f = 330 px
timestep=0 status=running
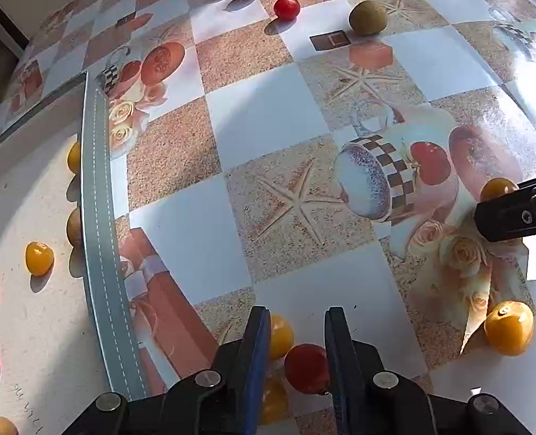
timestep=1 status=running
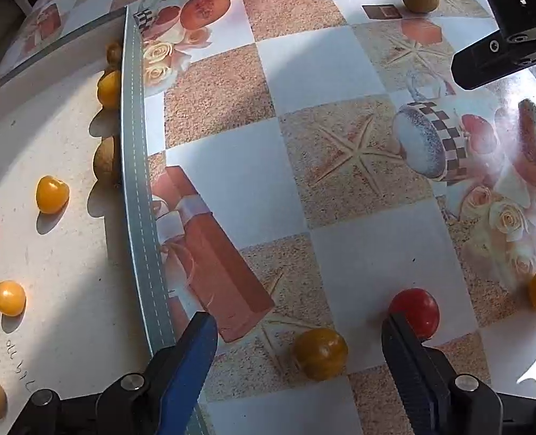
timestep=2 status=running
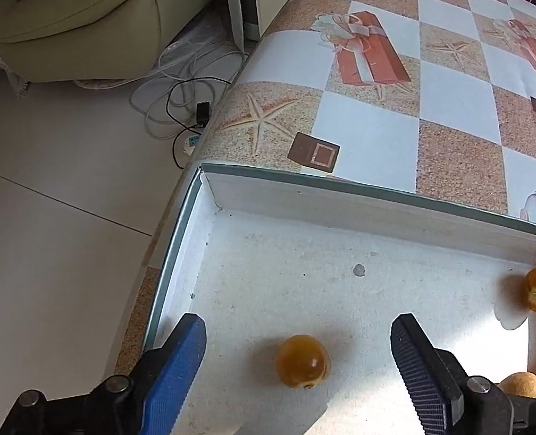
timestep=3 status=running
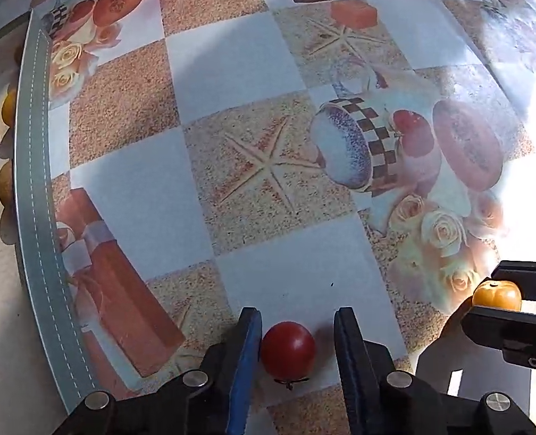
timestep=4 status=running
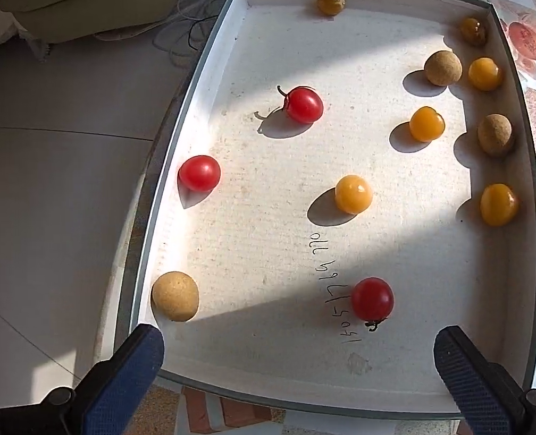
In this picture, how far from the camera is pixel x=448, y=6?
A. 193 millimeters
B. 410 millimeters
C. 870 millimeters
A.
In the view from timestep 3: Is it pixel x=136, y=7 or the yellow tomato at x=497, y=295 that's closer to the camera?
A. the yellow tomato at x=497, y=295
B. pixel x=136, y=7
A.
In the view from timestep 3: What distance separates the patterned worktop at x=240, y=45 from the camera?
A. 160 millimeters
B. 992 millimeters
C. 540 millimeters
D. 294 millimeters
A.
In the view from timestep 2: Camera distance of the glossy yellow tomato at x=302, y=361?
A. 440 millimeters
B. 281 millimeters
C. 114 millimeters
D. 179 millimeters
C.
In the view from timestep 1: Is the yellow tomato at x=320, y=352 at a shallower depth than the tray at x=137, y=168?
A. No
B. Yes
B.
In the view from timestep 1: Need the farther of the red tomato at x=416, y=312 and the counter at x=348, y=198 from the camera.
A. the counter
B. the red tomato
A.
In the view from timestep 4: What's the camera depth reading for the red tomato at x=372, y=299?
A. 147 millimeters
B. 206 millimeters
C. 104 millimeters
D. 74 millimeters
A.
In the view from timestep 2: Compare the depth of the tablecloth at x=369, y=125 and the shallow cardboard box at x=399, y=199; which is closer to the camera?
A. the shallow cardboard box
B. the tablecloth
A.
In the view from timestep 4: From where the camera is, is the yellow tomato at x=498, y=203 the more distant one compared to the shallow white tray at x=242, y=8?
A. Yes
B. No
B.
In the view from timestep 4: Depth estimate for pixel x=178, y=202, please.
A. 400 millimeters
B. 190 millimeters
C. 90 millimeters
B.
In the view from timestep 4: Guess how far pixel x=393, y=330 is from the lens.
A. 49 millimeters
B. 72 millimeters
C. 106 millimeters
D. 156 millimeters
D.
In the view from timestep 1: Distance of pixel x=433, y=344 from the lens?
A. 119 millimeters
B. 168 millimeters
A.
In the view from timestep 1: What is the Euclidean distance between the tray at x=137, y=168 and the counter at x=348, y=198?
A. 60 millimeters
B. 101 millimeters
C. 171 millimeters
B.
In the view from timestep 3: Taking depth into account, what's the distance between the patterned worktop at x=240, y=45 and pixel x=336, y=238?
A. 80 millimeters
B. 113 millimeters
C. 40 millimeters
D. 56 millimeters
B.
